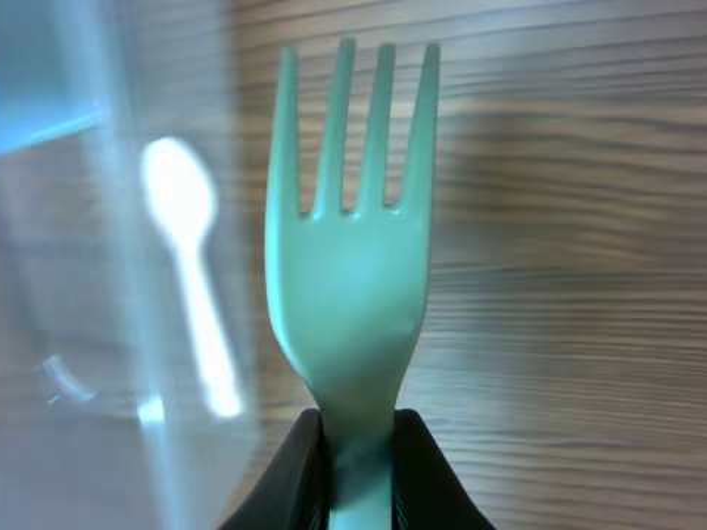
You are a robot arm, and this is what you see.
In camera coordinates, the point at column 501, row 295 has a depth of 22.3 cm.
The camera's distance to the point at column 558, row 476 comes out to 24.8 cm.
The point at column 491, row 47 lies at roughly 18.8 cm from the camera.
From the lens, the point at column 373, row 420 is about 8.5 cm away.
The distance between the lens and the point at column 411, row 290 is 9.0 cm.
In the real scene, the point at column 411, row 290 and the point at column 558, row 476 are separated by 21.3 cm, point to point.
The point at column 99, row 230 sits 27.2 cm from the camera.
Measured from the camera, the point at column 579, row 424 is 23.5 cm away.
